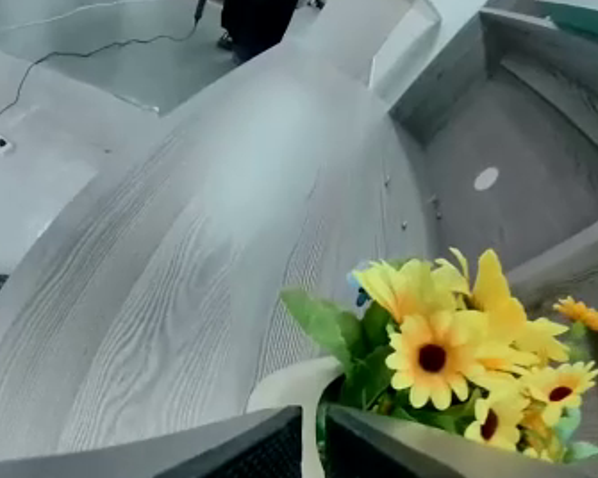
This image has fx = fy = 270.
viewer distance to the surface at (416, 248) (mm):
361
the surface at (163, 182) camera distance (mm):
228
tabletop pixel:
(209, 259)
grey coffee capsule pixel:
not visible
